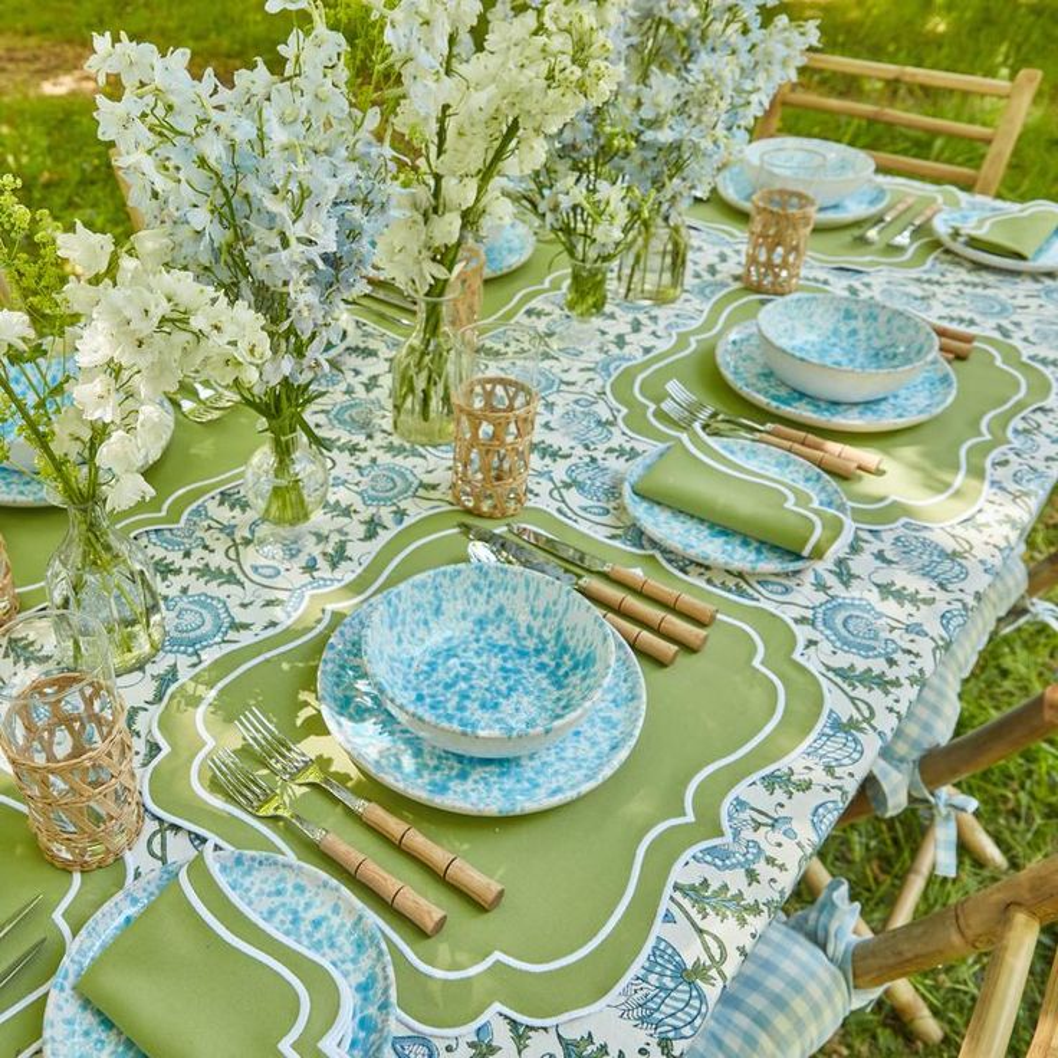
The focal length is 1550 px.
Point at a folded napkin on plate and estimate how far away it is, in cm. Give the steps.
Position in the image: (739, 498)
Edge pixels: (654, 463), (838, 538)
Size in the image = sqrt((838 - 654)^2 + (538 - 463)^2) = 199 px
Actual size ≈ 18.0 cm
Depth = focal length * actual size / size in the image = 1550 * 18.0 / 199 = 140.2 cm
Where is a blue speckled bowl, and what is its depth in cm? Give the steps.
Position in the image: (488, 657)
Edge pixels: (364, 646), (608, 669)
Size in the image = sqrt((608 - 364)^2 + (669 - 646)^2) = 245 px
Actual size ≈ 19.6 cm
Depth = focal length * actual size / size in the image = 1550 * 19.6 / 245 = 124.0 cm
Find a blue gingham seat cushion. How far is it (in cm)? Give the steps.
Position in the image: (942, 695)
Edge pixels: (876, 810), (1019, 557)
Size in the image = sqrt((1019 - 876)^2 + (810 - 557)^2) = 291 px
Actual size ≈ 29.9 cm
Depth = focal length * actual size / size in the image = 1550 * 29.9 / 291 = 159.3 cm
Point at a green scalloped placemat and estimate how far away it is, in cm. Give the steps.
Position in the image: (532, 854)
Edge pixels: (153, 797), (791, 751)
Size in the image = sqrt((791 - 153)^2 + (797 - 751)^2) = 640 px
Actual size ≈ 46.9 cm
Depth = focal length * actual size / size in the image = 1550 * 46.9 / 640 = 113.6 cm
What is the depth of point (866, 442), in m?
1.58
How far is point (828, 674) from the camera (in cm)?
126.9
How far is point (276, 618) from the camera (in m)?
1.29
